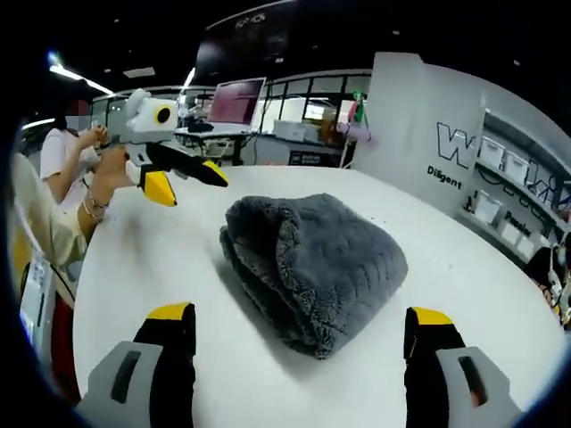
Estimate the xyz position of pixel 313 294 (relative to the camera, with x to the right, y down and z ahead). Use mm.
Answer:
(12, 48, 121)

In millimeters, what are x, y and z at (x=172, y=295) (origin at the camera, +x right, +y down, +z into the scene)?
(-129, 76, 156)

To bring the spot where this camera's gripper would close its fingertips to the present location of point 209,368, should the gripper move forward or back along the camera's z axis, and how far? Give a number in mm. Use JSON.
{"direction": "back", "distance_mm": 23}

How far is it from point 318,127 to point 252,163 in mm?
1088

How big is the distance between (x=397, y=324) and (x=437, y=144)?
2.567 metres

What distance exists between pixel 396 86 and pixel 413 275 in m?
2.764

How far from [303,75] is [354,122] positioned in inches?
106.77

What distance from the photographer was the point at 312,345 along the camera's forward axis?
0.136 metres

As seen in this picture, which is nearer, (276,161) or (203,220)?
(203,220)

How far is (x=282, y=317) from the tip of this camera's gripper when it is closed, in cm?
4.0

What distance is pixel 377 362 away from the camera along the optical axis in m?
0.132

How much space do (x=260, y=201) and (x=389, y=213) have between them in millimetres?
459

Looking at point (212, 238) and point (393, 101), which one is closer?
point (212, 238)

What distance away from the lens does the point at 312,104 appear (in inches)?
144.30

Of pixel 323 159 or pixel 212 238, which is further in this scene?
pixel 323 159

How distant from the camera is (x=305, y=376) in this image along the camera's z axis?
4.62 inches

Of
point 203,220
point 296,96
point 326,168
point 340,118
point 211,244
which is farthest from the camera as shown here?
point 296,96

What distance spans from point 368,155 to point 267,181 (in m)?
2.306

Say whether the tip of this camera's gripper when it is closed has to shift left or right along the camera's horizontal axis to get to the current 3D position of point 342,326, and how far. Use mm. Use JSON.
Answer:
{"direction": "right", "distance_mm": 22}

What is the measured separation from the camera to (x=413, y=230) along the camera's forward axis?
441mm

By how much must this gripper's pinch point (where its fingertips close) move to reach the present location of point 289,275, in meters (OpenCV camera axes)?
(-0.016, -0.018, 0.005)

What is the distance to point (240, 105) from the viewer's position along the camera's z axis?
665 millimetres

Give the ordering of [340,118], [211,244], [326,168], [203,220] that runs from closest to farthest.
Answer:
[211,244]
[203,220]
[326,168]
[340,118]

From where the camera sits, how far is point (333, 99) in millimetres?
3257

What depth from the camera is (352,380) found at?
4.56 inches

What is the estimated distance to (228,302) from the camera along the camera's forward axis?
0.171 m

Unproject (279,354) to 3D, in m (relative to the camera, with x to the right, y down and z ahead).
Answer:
(-0.014, 0.112, 0.133)
